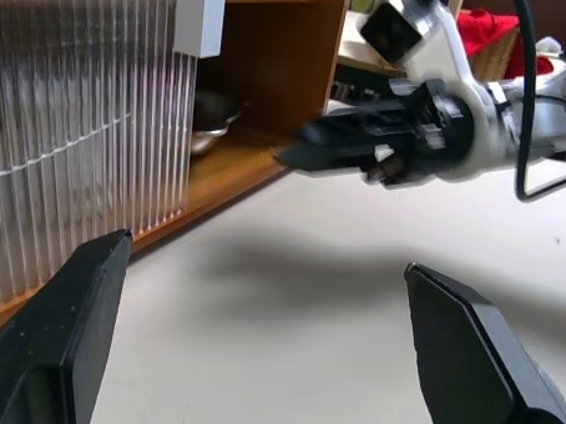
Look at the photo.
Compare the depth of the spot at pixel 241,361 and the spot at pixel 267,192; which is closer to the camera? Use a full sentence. When the spot at pixel 241,361 and the spot at pixel 267,192 are compared by distance to the camera, the closer is the spot at pixel 241,361.
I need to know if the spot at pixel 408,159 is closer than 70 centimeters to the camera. yep
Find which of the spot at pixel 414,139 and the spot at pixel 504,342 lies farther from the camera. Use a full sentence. In terms of distance to the camera, between the spot at pixel 414,139 and the spot at pixel 504,342 the larger belongs to the spot at pixel 414,139.
